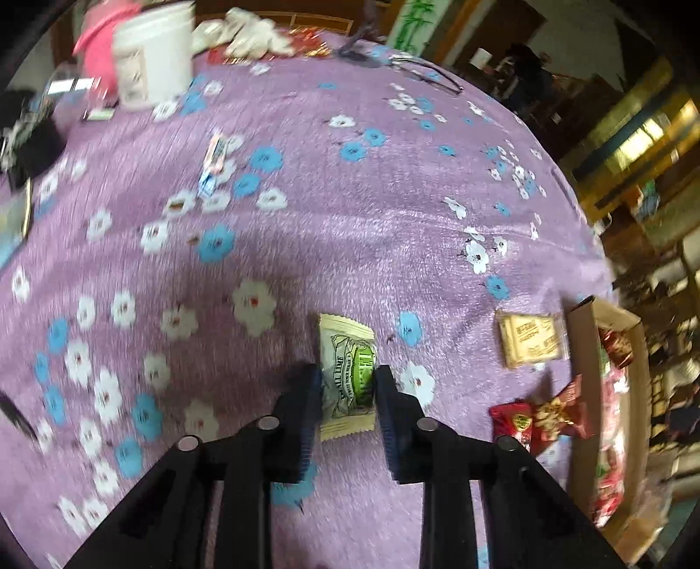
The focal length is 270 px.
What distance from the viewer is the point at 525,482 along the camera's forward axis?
4.7cm

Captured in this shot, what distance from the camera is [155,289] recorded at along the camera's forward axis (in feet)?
0.376

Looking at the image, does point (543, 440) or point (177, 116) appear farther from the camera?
point (177, 116)

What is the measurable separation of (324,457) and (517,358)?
140 millimetres

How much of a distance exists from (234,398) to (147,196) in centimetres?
13.6

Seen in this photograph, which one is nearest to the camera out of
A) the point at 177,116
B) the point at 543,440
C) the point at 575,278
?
the point at 543,440

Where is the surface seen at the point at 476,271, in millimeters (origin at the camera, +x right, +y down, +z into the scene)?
(96, -22, 181)

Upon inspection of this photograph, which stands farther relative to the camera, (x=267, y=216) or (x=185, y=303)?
(x=267, y=216)

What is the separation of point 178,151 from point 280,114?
0.092 meters

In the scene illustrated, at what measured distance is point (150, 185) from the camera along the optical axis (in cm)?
13.0

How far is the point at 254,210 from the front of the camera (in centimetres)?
14.4

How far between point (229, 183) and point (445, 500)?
0.183m

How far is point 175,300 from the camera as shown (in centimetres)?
11.6

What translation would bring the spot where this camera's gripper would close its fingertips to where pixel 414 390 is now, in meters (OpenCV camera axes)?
(0.038, 0.013, 0.006)

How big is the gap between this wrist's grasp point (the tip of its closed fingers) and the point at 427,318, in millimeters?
59

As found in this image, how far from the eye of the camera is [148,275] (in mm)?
115

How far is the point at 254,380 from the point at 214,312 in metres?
0.038

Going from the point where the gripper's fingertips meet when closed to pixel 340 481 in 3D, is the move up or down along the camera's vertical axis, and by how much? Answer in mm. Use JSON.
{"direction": "down", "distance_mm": 53}

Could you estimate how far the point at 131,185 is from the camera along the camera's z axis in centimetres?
12.6

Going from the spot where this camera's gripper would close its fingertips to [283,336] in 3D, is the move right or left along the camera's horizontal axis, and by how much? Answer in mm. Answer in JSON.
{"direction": "left", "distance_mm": 30}

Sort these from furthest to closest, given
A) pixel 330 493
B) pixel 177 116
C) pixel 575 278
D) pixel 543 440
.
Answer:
pixel 575 278
pixel 177 116
pixel 543 440
pixel 330 493

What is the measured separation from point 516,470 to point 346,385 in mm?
76

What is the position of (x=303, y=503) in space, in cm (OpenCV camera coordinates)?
(-2.0, 9.7, 10.1)

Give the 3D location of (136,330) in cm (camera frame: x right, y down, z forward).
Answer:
(-10.6, 1.5, 10.6)

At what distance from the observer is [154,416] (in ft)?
0.314

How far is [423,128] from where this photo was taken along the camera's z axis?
240mm

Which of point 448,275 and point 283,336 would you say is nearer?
point 283,336
